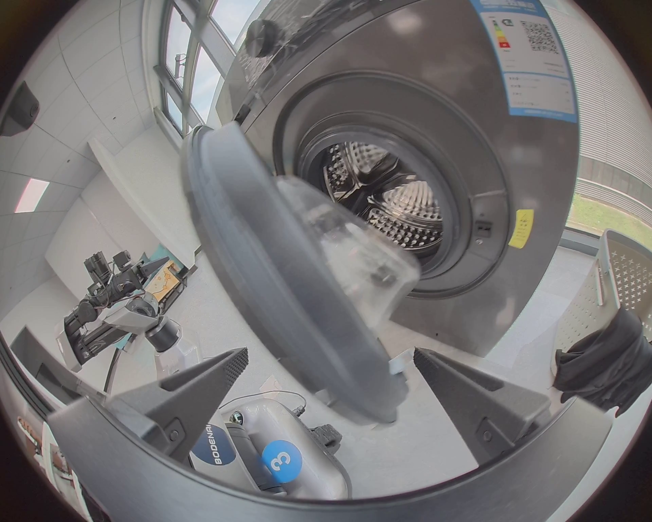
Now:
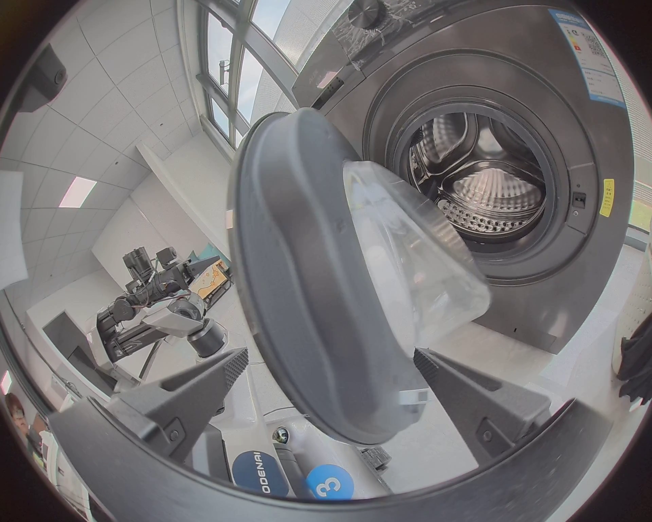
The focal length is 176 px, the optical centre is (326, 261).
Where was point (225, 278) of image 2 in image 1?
[177, 281]
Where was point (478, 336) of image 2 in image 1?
[405, 338]
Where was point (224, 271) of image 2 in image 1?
[177, 273]
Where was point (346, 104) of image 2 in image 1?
[256, 128]
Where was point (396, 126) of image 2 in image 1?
[299, 152]
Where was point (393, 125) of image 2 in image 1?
[296, 151]
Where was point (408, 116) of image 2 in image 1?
[307, 143]
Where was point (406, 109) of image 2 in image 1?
[304, 136]
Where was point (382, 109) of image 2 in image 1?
[284, 135]
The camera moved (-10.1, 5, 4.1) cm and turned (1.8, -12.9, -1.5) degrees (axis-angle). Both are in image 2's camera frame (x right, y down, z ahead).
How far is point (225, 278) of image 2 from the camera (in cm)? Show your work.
Match in image 1: (177, 281)
Lens distortion: too large to triangulate
Estimated depth ≈ 229.3 cm
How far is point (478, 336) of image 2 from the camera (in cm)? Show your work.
Match in image 1: (405, 338)
Lens distortion: too large to triangulate
Estimated depth ≈ 42.2 cm
